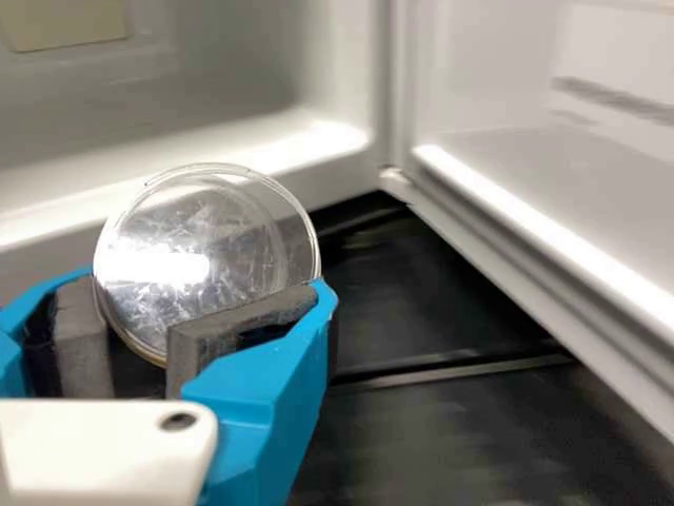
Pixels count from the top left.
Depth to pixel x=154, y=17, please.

41.3 cm

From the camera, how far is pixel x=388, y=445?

20.1 cm

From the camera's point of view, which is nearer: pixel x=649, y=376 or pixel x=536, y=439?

Pixel x=649, y=376

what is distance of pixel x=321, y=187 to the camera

28.5 cm

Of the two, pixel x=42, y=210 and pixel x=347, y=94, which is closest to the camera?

Pixel x=42, y=210

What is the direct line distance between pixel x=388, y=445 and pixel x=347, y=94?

20.3 cm

